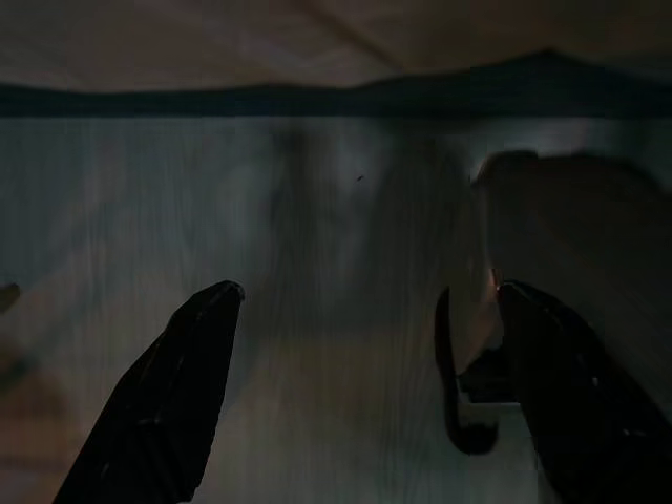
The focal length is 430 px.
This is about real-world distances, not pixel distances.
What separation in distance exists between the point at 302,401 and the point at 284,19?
43.6cm

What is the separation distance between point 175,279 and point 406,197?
303 millimetres

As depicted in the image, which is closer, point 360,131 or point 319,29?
point 319,29

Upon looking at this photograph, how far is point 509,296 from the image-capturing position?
0.356 ft

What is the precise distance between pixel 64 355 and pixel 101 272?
13.4 cm

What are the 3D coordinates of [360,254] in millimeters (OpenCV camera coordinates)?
(25, 4, 496)

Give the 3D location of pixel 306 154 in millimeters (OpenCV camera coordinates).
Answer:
(-38, -110, 493)

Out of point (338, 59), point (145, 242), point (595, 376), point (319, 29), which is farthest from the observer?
point (145, 242)

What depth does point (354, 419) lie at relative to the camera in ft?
1.700

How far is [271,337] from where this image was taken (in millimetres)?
525

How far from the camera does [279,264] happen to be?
51.4 centimetres

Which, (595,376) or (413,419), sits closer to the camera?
(595,376)

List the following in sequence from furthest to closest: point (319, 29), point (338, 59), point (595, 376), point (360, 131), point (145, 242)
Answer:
point (145, 242)
point (360, 131)
point (338, 59)
point (319, 29)
point (595, 376)

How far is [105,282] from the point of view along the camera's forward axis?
557 millimetres

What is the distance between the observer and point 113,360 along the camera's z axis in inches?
22.36

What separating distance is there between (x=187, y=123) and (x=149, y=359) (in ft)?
1.583

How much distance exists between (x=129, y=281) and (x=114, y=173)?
13.8 centimetres

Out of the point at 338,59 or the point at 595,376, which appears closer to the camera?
the point at 595,376

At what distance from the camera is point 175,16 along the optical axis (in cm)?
21.6

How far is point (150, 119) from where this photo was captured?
1.650 ft

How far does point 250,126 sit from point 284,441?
38.7 centimetres

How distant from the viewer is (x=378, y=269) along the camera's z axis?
0.495 metres

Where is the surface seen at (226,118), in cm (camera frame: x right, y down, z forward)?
(-12.9, -15.2, 48.9)
